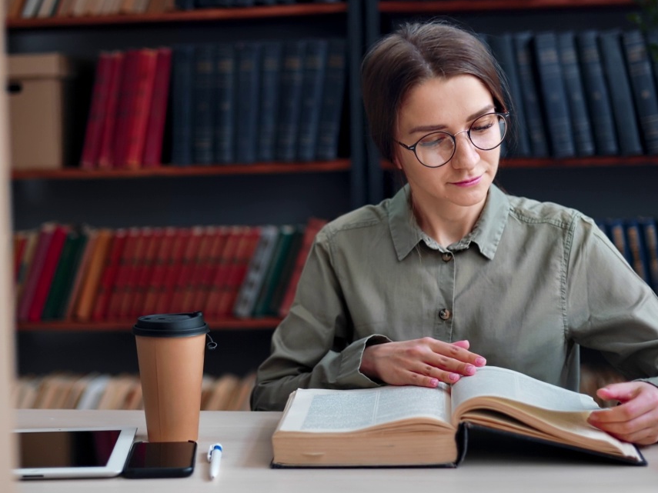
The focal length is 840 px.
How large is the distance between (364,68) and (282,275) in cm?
98

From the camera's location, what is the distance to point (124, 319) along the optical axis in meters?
2.36

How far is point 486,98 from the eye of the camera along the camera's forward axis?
1308 millimetres

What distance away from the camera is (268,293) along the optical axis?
92.4 inches

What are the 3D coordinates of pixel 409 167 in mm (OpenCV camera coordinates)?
(131, -128, 1363)

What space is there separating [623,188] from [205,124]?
127 centimetres

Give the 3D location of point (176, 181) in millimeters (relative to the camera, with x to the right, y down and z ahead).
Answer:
(-484, -208, 2650)

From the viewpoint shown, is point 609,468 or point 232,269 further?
point 232,269

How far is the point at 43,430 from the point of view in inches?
42.3

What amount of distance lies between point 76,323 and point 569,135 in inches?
57.2

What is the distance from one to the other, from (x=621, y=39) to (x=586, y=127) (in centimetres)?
25

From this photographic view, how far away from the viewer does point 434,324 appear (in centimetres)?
139

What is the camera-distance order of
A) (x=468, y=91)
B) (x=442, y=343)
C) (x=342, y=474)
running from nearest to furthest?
(x=342, y=474)
(x=442, y=343)
(x=468, y=91)

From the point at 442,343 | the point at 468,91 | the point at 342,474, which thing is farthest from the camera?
the point at 468,91

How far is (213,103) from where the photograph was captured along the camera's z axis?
7.52ft

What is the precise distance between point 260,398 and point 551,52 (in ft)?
4.40

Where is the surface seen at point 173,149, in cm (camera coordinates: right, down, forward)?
(-43, -27, 232)

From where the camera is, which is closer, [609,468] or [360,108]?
[609,468]

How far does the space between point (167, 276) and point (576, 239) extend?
1308 mm

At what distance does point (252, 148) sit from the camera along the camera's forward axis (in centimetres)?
230

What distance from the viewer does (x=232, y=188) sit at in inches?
105

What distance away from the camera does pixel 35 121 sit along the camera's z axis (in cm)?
234
